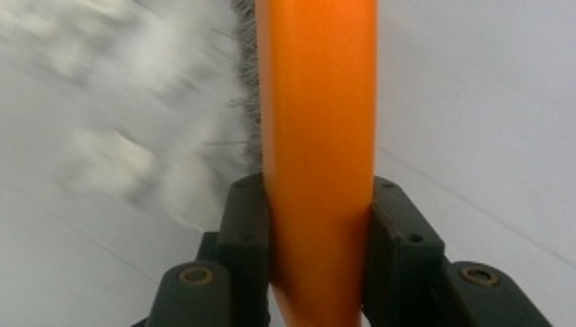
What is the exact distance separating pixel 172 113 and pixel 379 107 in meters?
0.078

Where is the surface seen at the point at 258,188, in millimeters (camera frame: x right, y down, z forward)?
(-7, 6, 103)

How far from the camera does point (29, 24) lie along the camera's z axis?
164 mm

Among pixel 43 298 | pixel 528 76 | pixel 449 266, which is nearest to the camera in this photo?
pixel 449 266

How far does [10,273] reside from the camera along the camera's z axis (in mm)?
171

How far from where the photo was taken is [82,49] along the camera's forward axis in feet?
0.532

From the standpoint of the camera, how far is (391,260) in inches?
3.02

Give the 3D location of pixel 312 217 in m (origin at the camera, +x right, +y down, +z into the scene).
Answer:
(0.005, 0.011, 0.087)

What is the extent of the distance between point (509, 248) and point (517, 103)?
52 mm

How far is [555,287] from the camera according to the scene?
0.152 metres

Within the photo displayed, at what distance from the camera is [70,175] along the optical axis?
167mm

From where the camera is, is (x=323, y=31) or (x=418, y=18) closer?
(x=323, y=31)

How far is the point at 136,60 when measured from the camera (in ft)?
0.533

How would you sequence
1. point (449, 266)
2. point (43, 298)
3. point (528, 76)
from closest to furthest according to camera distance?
1. point (449, 266)
2. point (528, 76)
3. point (43, 298)

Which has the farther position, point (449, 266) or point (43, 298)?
point (43, 298)

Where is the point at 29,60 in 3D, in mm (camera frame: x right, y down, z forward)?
(-104, -41, 166)

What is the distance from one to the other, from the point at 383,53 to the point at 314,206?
0.290 feet

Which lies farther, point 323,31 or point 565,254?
point 565,254

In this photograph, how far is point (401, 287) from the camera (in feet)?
0.250

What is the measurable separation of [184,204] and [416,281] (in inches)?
4.24

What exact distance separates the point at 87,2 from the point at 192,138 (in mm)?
65

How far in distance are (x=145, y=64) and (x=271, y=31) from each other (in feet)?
0.311

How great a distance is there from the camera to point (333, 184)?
0.086 m
